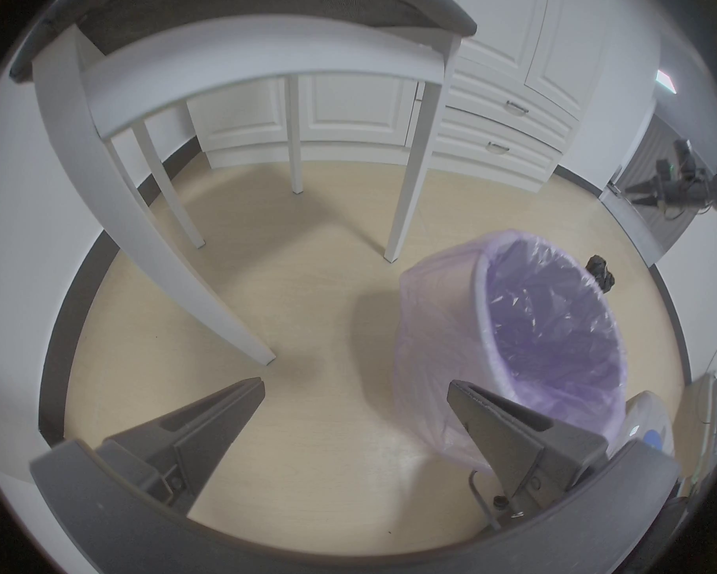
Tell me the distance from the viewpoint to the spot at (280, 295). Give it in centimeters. About 39.4 centimeters.
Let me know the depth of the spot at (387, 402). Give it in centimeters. About 30.7 centimeters from the camera.
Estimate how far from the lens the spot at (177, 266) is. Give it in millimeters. 116 millimeters.
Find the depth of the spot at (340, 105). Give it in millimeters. I'd estimate 531 millimeters.
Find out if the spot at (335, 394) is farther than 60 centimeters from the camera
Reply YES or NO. NO
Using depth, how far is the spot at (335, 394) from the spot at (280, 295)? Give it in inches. Around 8.5 inches, point to point.
